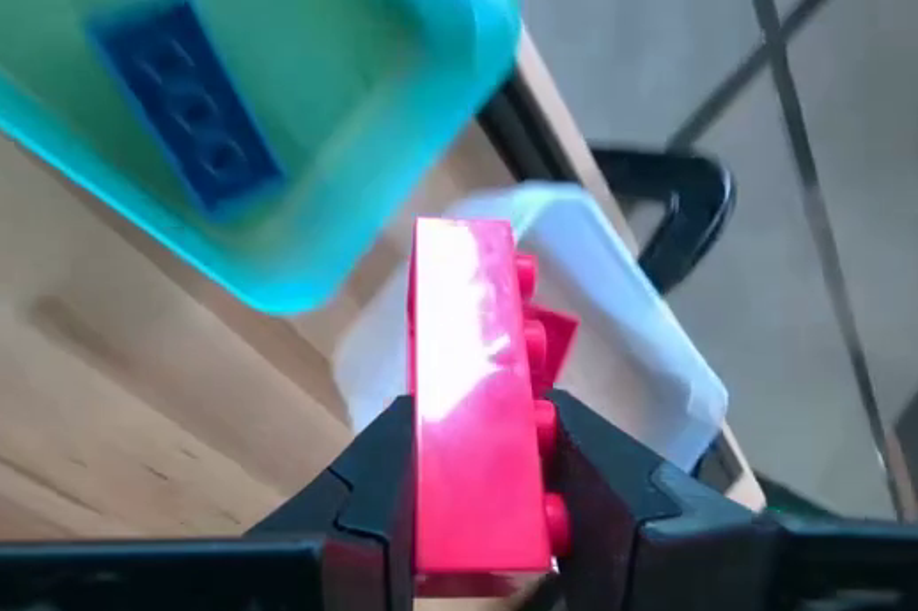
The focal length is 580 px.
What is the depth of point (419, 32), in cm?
22.4
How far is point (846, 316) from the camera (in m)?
2.33
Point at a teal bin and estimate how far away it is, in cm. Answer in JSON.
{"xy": [365, 77], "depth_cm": 23.2}
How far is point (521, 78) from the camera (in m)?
0.25
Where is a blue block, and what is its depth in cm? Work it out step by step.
Position in the image: (160, 55)
Edges: (149, 124), (229, 78)
Size in pixels = sqrt((229 - 149)^2 + (124 - 78)^2) = 92 px
Actual size ≈ 3.0 cm
Distance = focal length * actual size / size in pixels = 580 * 3.0 / 92 = 18.9 cm
